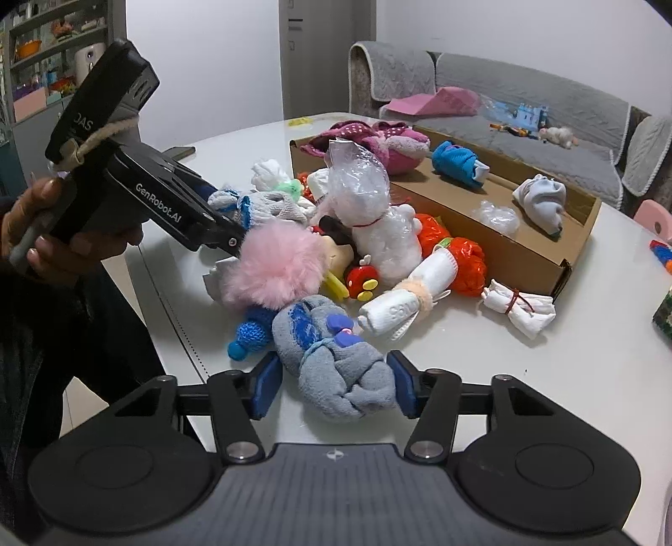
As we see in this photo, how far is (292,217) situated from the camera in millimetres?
223

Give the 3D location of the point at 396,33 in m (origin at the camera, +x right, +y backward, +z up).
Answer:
(0.438, -1.630, 1.769)

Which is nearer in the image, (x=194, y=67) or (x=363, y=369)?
(x=363, y=369)

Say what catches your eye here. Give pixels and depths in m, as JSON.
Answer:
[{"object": "grey sock", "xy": [344, 390], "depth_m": 0.116}]

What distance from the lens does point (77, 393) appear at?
0.791 meters

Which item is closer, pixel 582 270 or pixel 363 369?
pixel 363 369

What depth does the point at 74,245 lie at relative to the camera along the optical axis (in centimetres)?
16.1

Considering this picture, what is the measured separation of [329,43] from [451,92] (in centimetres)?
109.9

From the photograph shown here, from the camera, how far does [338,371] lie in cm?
12.0

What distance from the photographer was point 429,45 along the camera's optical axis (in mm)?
1528

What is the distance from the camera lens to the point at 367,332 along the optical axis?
6.85 inches

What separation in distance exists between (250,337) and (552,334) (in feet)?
0.660

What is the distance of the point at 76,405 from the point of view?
751 mm

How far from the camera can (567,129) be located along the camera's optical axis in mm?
952

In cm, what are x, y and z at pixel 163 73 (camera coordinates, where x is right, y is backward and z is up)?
(-81.6, -107.5, 102.4)

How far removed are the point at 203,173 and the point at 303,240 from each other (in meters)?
0.354

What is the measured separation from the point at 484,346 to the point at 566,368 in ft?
0.208

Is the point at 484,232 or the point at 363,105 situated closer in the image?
the point at 484,232
